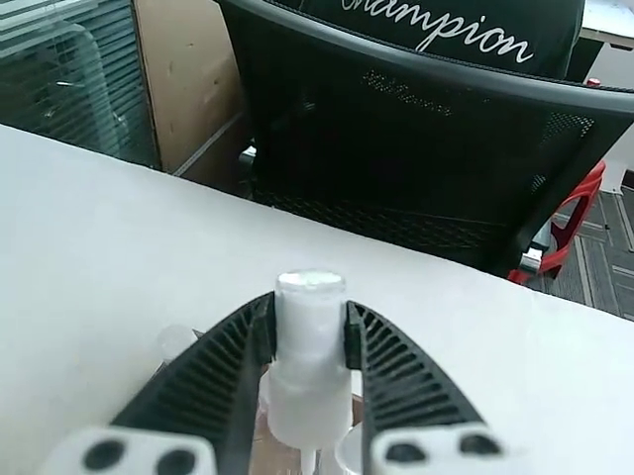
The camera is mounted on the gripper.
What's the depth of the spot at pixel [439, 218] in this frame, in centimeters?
65.1cm
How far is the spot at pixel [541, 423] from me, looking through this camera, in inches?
14.2in
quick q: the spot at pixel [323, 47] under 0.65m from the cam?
Yep
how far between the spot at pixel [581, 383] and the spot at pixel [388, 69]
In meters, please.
0.335m
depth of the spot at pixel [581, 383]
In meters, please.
0.392m
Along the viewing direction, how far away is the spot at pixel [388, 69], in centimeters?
44.2cm
